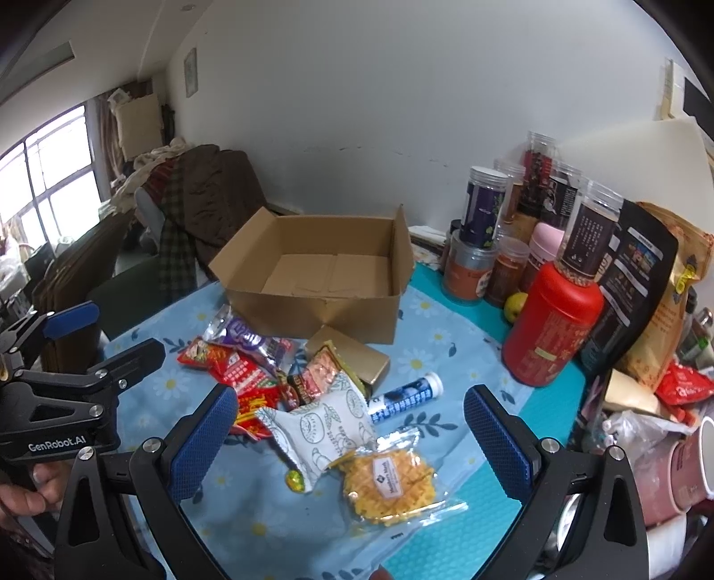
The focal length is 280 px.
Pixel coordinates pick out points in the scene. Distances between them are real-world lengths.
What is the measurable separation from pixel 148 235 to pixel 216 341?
1445 mm

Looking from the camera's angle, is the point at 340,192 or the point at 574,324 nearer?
the point at 574,324

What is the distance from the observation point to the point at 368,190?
2.447ft

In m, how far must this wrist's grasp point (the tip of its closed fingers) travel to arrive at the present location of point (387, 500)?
0.145

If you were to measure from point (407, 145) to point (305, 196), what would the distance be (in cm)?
50.2

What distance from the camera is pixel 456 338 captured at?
38.1cm

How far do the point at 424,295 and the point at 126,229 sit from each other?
1.298 m

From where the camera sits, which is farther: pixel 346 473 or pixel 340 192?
pixel 340 192

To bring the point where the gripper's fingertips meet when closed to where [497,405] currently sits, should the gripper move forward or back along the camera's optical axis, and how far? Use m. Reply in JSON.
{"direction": "back", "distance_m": 0.043}

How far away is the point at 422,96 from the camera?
479mm

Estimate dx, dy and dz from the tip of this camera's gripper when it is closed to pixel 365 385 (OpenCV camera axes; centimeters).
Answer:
(1.4, 5.5, 17.0)

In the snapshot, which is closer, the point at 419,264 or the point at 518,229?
the point at 518,229

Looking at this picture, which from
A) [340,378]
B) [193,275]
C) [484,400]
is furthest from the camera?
[193,275]

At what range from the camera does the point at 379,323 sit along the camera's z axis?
13.85 inches

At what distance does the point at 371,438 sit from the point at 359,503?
0.066m

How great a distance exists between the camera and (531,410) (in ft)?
0.918

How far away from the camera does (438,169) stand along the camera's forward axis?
22.03 inches

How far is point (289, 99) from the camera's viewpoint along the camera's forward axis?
766mm

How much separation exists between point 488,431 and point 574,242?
10.26 inches

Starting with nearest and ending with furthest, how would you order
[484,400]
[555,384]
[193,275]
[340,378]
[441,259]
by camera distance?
[484,400], [340,378], [555,384], [441,259], [193,275]

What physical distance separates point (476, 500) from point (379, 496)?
0.107m

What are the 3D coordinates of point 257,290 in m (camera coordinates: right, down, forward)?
(-0.163, -0.023, 0.454)

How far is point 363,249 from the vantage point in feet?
1.782

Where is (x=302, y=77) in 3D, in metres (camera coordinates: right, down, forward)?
(-0.167, -0.754, 0.673)

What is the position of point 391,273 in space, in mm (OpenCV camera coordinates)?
(72, -57, 504)

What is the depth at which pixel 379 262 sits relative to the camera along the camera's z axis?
533 millimetres

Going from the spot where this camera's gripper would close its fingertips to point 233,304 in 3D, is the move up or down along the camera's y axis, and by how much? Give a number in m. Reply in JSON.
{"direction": "up", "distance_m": 0.037}
